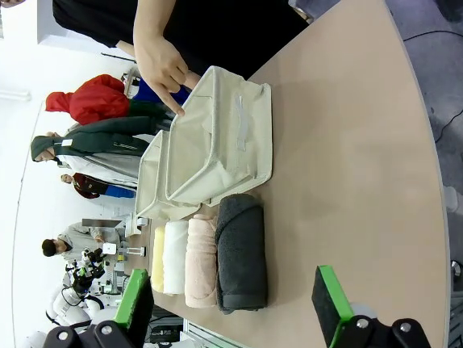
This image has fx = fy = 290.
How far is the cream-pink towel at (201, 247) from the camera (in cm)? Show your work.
True span ~ 20.8 cm
Edge pixels: (200, 307), (202, 216)
Apparent span = sqrt((202 - 200)**2 + (307 - 216)**2) = 91 px
Distance from the camera = focal length * true span / apparent span = 290 * 20.8 / 91 = 66.3 cm
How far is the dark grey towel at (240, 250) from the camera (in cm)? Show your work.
True span ~ 19.9 cm
Edge pixels: (239, 194), (242, 309)
Apparent span = sqrt((242 - 239)**2 + (309 - 194)**2) = 115 px
Distance from the camera = focal length * true span / apparent span = 290 * 19.9 / 115 = 50.2 cm
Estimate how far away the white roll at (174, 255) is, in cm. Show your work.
True span ~ 20.3 cm
Edge pixels: (172, 294), (176, 221)
Apparent span = sqrt((176 - 172)**2 + (294 - 221)**2) = 73 px
Distance from the camera = focal length * true span / apparent span = 290 * 20.3 / 73 = 80.6 cm
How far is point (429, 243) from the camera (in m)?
0.268
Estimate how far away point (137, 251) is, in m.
2.260
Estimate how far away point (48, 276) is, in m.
3.605
